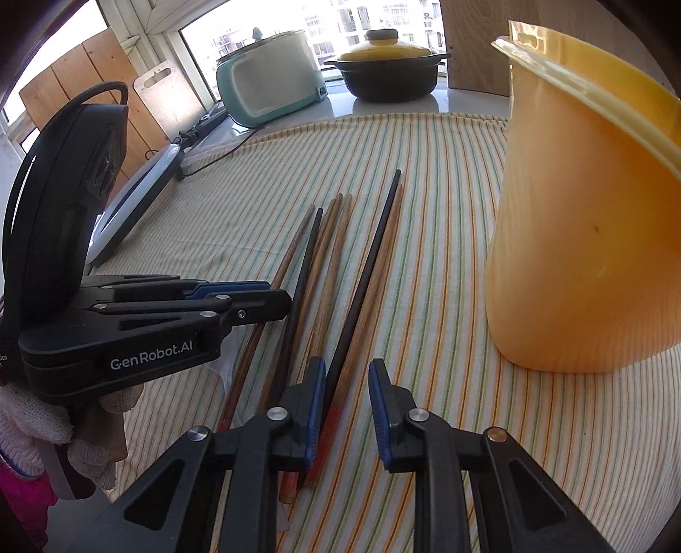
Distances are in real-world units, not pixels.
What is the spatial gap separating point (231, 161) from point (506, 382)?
0.38 meters

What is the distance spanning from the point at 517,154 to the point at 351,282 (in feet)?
0.40

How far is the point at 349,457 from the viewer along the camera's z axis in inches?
4.57

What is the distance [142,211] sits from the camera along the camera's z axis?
0.866 feet

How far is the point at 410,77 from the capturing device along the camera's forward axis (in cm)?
26.0

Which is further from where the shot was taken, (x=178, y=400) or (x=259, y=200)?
(x=259, y=200)

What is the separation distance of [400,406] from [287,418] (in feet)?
0.13

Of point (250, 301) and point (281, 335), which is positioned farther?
point (281, 335)

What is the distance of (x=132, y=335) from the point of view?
0.197 feet

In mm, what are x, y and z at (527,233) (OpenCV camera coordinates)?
(62, -21, 70)

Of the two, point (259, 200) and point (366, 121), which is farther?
point (366, 121)

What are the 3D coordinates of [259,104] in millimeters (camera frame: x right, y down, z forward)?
(-130, -302, 318)

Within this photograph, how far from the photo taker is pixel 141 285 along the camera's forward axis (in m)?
0.11

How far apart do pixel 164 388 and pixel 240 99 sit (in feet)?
1.27

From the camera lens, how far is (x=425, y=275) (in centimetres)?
15.6

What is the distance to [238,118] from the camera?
321mm

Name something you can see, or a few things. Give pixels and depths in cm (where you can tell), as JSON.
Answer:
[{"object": "bin", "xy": [588, 238]}, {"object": "long dark stick", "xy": [366, 272], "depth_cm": 16.4}]

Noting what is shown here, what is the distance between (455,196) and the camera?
0.18 m
